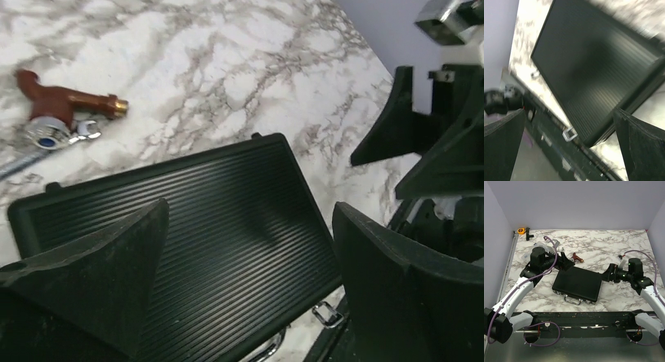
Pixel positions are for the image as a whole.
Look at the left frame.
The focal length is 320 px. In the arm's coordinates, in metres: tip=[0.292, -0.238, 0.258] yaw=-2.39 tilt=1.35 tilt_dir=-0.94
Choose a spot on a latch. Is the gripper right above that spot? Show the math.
Latch: pixel (326, 316)
Where the gripper would land: (147, 273)
Gap right in the image ≈ 0.240 m
Gap up in the image ≈ -0.040 m
Image right, in the arm's axes = (cos(yaw), sin(yaw)) = (cos(-2.39), sin(-2.39)) = (-0.731, -0.683)
Image up, in the arm's axes = (-sin(yaw), cos(yaw)) = (0.683, -0.731)
Move = gap right × image right + gap up × image up = 0.240 × (-0.731, -0.683) + (-0.040) × (0.683, -0.731) = (-0.203, -0.135) m
New position = tip + move = (0.292, -0.238) + (-0.203, -0.135) = (0.089, -0.373) m
Length of the move = √((-0.203)² + (-0.135)²) = 0.244 m
Lined up (within 0.02 m)? 0.244 ≥ 0.02, so no
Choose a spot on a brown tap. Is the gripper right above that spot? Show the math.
Brown tap: pixel (65, 104)
Where the gripper would land: (147, 273)
Gap right in the image ≈ -0.112 m
Gap up in the image ≈ 0.153 m
Image right, in the arm's axes = (cos(yaw), sin(yaw)) = (cos(-2.39), sin(-2.39)) = (-0.731, -0.683)
Image up, in the arm's axes = (-sin(yaw), cos(yaw)) = (0.683, -0.731)
Move = gap right × image right + gap up × image up = -0.112 × (-0.731, -0.683) + 0.153 × (0.683, -0.731) = (0.186, -0.035) m
New position = tip + move = (0.292, -0.238) + (0.186, -0.035) = (0.478, -0.273) m
Length of the move = √(0.186² + (-0.035)²) = 0.189 m
Lined up (within 0.02 m)? 0.189 ≥ 0.02, so no
